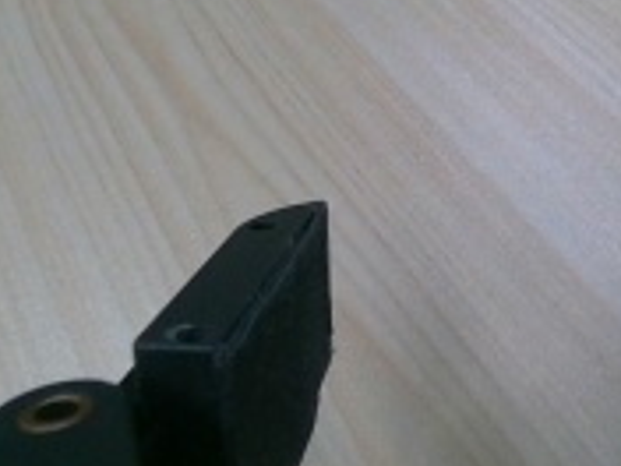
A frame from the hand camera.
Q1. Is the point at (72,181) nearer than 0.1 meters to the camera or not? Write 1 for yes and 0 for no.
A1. 0

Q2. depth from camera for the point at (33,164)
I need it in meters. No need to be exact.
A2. 0.18 meters

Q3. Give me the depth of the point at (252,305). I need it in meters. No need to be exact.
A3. 0.08 meters

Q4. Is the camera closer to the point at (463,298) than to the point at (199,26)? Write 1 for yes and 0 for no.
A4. 1

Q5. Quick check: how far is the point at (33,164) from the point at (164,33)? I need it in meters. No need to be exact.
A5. 0.04 meters

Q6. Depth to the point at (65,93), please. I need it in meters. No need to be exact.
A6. 0.19 meters

